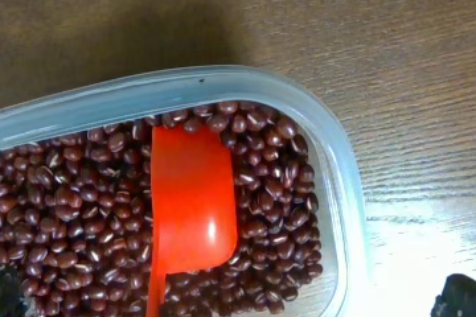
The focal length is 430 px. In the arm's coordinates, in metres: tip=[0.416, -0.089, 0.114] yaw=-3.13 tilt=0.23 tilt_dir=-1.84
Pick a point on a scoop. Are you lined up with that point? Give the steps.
Scoop: at (193, 206)
Spot straight below the gripper: (226, 203)
Error right in the image ≈ -0.011 m
Error up in the image ≈ 0.000 m
Image right, in the arm's axes = (cos(yaw), sin(yaw)) = (cos(-3.13), sin(-3.13)) = (-1.000, -0.012)
Image up, in the arm's axes = (-sin(yaw), cos(yaw)) = (0.012, -1.000)
Move = error right × image right + error up × image up = -0.011 × (-1.000, -0.012) + 0.000 × (0.012, -1.000) = (0.011, 0.000) m
New position = tip + move = (0.416, -0.089) + (0.011, 0.000) = (0.427, -0.089) m
Length of the move = √(0.011² + 0.000²) = 0.011 m
Lined up (within 0.02 m)? 0.011 < 0.02, so yes
